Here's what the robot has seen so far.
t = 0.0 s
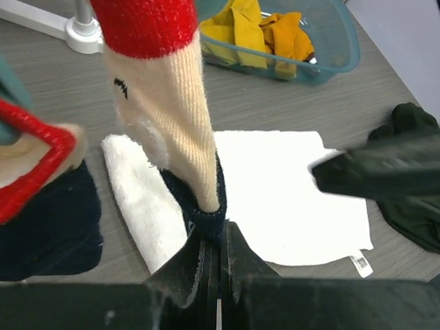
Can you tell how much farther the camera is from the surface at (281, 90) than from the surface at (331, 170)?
It's 594mm farther away.
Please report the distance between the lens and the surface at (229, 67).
633mm from the camera.
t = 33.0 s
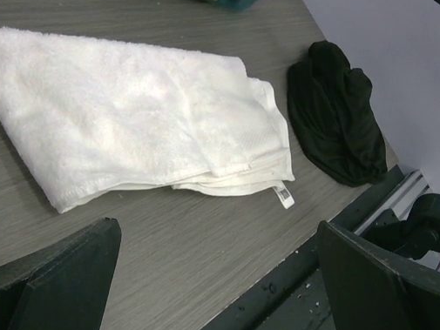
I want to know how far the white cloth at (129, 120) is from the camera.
387mm, roughly.
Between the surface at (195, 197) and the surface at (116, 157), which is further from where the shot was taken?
The surface at (195, 197) is further away.
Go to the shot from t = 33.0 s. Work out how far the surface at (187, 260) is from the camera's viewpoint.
About 396mm from the camera.
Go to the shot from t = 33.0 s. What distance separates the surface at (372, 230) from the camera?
Looks like 583mm.
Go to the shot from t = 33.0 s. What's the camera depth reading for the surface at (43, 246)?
It's about 323mm away.
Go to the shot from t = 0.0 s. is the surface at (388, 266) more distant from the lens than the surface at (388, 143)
Yep
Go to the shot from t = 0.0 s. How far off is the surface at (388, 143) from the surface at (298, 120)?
Looks like 587mm.
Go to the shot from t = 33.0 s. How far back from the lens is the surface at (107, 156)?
Depth: 348mm.
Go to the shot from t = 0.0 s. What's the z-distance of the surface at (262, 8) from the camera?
Roughly 740mm.
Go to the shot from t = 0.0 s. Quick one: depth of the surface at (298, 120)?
The camera is 632mm from the surface at (298, 120).
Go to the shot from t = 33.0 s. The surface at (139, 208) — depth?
Maybe 391mm.
